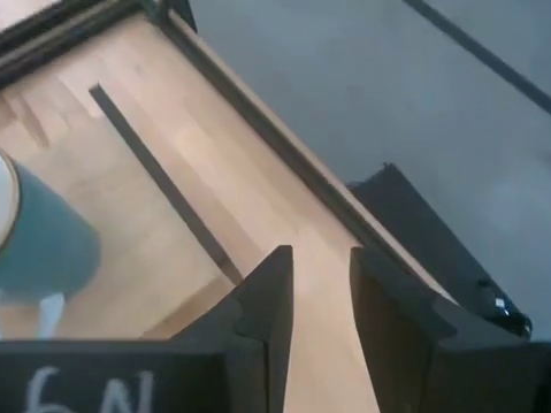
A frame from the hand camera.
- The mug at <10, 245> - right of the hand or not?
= no
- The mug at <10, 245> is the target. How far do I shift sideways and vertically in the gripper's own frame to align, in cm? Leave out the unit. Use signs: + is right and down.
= (-16.4, 3.5)
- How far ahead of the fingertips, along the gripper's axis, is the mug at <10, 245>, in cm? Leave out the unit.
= 8.7
